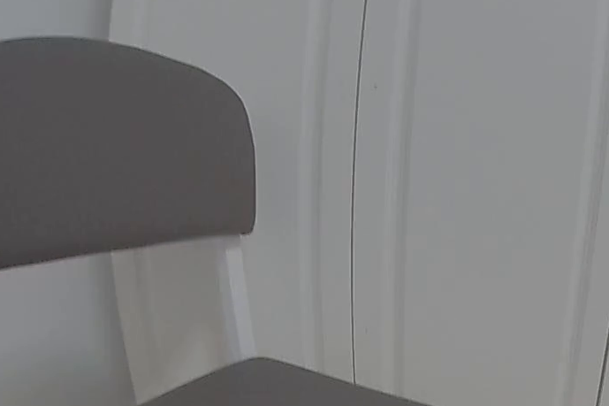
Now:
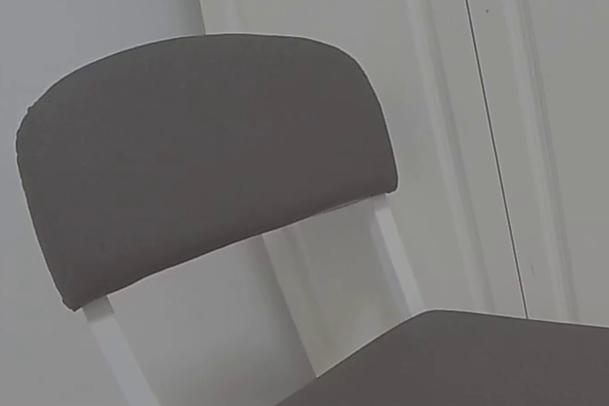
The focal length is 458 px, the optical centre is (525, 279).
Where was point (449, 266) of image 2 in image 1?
[287, 316]
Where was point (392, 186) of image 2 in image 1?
[247, 229]
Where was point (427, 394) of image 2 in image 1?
out of view
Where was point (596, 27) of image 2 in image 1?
[468, 127]
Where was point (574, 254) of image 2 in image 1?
[408, 327]
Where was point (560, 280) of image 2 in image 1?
[390, 349]
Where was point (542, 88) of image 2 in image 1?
[407, 170]
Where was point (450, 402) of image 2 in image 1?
out of view
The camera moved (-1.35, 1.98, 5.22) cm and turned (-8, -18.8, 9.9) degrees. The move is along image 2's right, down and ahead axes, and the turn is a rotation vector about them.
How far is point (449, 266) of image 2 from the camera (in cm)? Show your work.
Match in image 1: (287, 316)
Lens distortion: too large to triangulate
Depth ≈ 66.6 cm
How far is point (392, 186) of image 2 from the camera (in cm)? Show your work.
Match in image 1: (247, 229)
Lens distortion: too large to triangulate
Depth ≈ 54.8 cm
